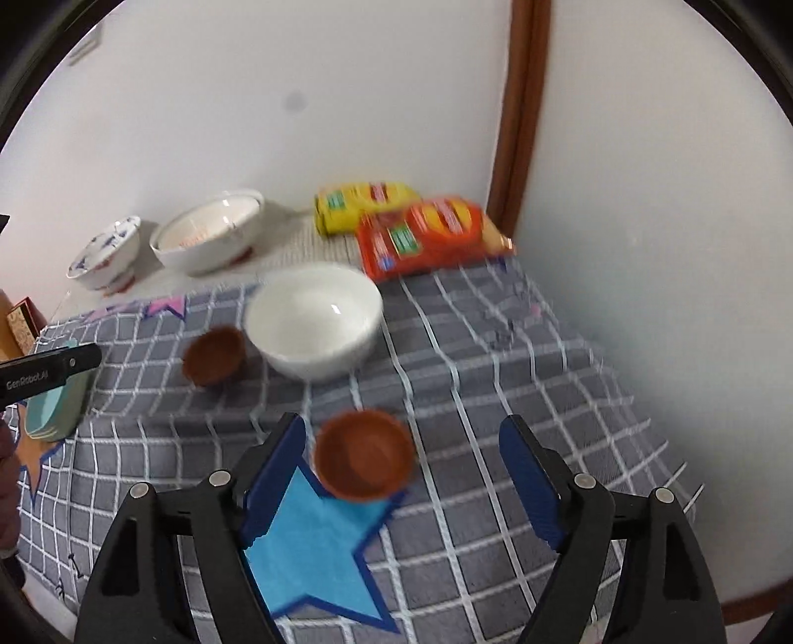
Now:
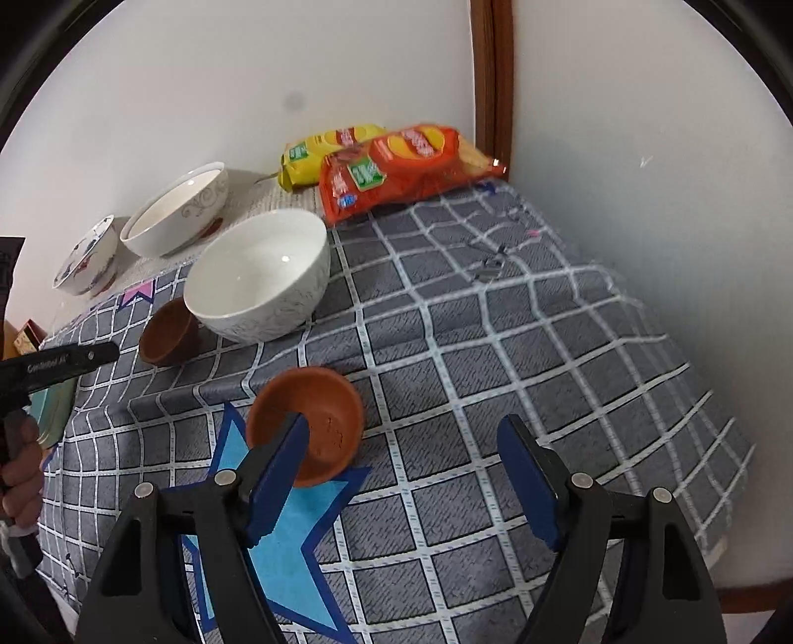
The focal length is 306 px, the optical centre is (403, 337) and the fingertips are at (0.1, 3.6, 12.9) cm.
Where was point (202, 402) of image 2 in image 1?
[257, 429]
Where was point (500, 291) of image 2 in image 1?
[510, 359]
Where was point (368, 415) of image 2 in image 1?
[407, 449]
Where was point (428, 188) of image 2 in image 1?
[453, 261]
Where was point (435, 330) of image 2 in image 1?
[461, 387]
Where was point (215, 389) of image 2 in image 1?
[271, 419]
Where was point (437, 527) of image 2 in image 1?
[461, 533]
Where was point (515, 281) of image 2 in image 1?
[521, 351]
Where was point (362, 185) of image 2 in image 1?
[402, 252]
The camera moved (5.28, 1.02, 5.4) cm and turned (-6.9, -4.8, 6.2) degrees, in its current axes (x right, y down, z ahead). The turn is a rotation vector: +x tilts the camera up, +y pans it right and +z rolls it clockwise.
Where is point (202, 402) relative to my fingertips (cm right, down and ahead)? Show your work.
Same point in image 1: (257, 429)
Lens distortion: too large to triangulate
Depth by eye ≈ 18.2 cm
Right of the camera ≈ -14.5 cm
Down from the camera ≈ 4.7 cm
From the fingertips = (right, down, depth) - fingertips = (-14.5, 4.7, 18.2) - (0.1, 3.6, 12.9) = (-14.6, 1.1, 5.3) cm
Would the fingertips close on that exact spot? no
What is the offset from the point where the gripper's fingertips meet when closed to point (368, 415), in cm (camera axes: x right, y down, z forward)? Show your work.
Same point in image 1: (407, 449)
Lens distortion: small
With the camera's turn undone = (407, 449) rotated by (6.9, 4.8, -6.2) degrees = (442, 407)
Disparity in x = 442 - 368 = 74 px
Pixels from centre = 442 - 403 = 39 px
Depth = (focal length · move right - pixels from centre · move ahead) / disparity = (306 · 5.28 - 39 · 5.4) / 74 = (1615.68 - 210.6) / 74 = 1405.08 / 74 = 19.0 cm
Right of the camera = (x - centre x) · depth / focal length = (368 - 403) · 19.0 / 306 = -2.2 cm
Down from the camera = (y - centre y) · depth / focal length = (415 - 337) · 19.0 / 306 = 4.8 cm
From the fingertips = (right, down, depth) - fingertips = (-2.2, 4.8, 19.0) - (0.1, 3.6, 12.9) = (-2.3, 1.2, 6.1) cm
Would the fingertips close on that exact spot? no
